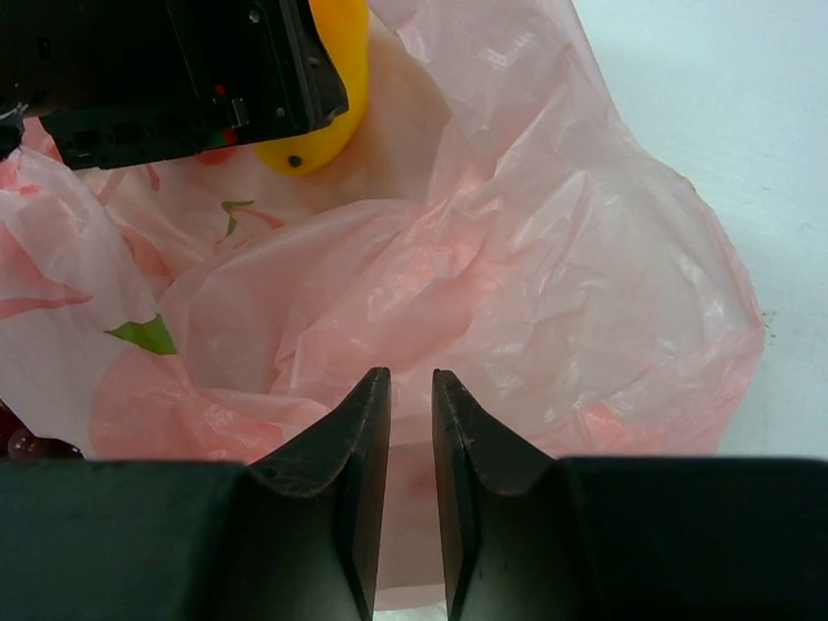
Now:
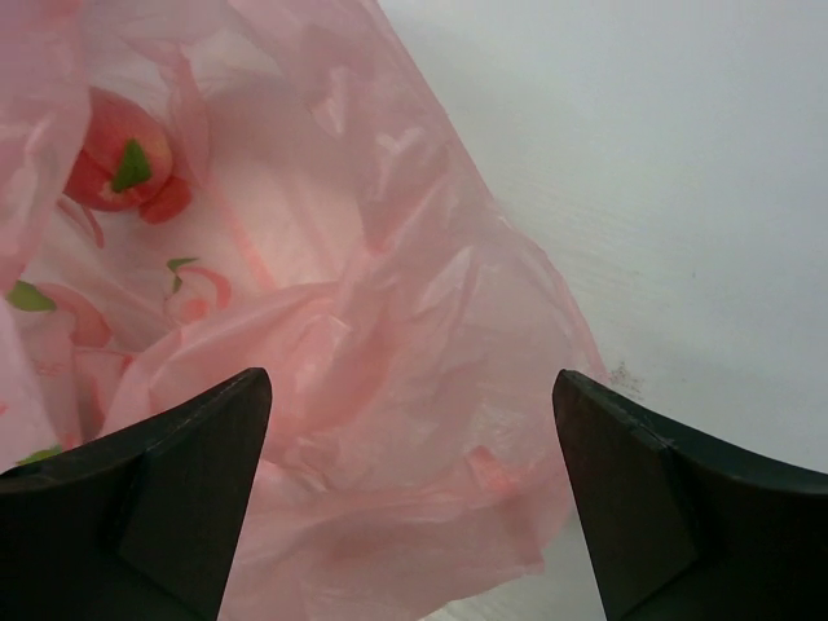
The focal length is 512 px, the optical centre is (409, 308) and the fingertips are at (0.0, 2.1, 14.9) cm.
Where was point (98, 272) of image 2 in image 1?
[153, 212]
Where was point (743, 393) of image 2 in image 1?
out of view
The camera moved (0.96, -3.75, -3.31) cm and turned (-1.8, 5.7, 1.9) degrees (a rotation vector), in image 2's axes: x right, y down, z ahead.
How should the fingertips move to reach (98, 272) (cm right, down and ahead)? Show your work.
Same point in image 1: (153, 212)
Lens distortion: small
With the camera's turn undone = (153, 212) rotated by (1.8, -5.7, -1.9) degrees = (80, 199)
Disparity in y = 199 - 272 = -73 px
Pixels from centre = 199 - 308 = -109 px
Depth = (focal length * move down - pixels from centre * move ahead) / disparity = (512 * (-3.75) - (-109) * (-3.31)) / (-73) = (-1920 - 360.79) / (-73) = -2280.79 / (-73) = 31.2 cm
Right of the camera ~ -19.2 cm
Down from the camera ~ -2.2 cm
Offset = (right, down, depth) - fingertips = (-19.2, -2.2, 31.2) - (0.0, 2.1, 14.9) = (-19.2, -4.3, 16.3) cm
Between the fingers? no
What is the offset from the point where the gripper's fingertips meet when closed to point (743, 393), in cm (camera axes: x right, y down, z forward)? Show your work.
Same point in image 1: out of view, so can't triangulate
Depth by eye ~ 22.7 cm
Right of the camera ~ 15.0 cm
Down from the camera ~ 3.9 cm
Offset = (right, down, depth) - fingertips = (15.0, 3.9, 22.7) - (0.0, 2.1, 14.9) = (15.0, 1.8, 7.8) cm
Between the fingers? no
